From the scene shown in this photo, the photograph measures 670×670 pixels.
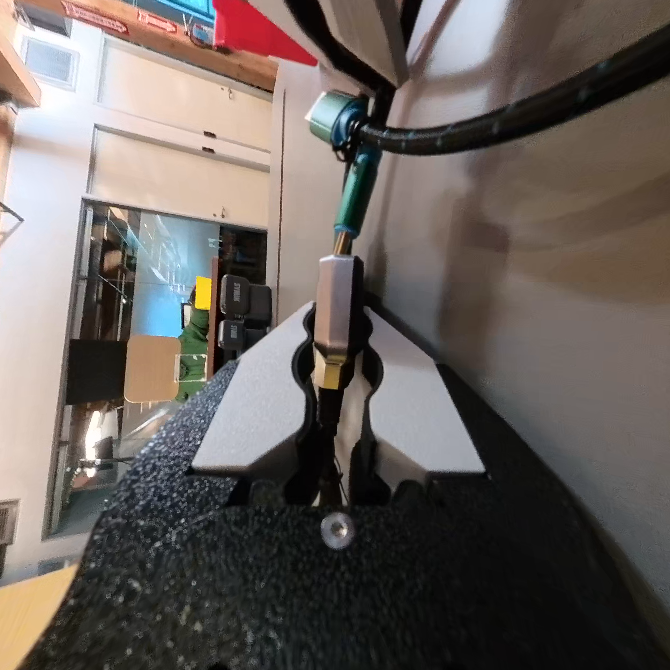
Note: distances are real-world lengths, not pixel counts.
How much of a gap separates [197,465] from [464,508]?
0.058 meters

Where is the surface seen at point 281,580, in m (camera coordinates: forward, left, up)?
(0.044, 0.008, -0.038)

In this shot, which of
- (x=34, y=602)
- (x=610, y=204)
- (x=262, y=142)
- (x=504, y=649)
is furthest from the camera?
(x=262, y=142)

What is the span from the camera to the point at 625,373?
0.197ft

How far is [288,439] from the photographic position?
0.069 metres

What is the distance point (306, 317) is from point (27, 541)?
14.871 ft

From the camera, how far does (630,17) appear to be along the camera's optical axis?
62 mm

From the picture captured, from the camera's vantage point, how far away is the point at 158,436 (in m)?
0.070

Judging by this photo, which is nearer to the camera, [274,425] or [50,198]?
[274,425]

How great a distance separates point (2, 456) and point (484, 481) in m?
4.467

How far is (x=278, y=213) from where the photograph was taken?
51.8 centimetres

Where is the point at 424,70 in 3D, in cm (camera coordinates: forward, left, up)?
(13.1, -4.2, 12.3)

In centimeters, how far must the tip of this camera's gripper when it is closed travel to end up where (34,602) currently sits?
54.6

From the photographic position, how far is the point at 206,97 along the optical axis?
4.002 meters

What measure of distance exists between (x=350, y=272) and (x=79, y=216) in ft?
14.902

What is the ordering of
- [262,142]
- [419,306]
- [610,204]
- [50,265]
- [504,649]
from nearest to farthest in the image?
[504,649] → [610,204] → [419,306] → [50,265] → [262,142]

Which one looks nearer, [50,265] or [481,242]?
[481,242]

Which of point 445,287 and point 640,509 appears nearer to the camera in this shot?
point 640,509

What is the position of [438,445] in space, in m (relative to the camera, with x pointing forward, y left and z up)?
(0.068, -0.025, -0.027)

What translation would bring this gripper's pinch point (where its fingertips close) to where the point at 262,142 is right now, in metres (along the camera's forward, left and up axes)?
(4.084, 1.091, 2.880)

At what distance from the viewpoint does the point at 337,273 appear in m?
0.101

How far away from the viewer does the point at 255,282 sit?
13.260 feet

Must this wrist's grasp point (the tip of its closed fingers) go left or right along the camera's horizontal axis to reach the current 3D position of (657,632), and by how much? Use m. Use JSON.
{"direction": "right", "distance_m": 0.061}

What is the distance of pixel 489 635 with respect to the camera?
0.039 metres

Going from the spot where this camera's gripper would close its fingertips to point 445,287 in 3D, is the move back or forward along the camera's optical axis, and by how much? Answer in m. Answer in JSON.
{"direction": "back", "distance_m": 0.041}

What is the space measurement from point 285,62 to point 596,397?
0.713 metres

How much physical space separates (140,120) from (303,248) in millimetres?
4892
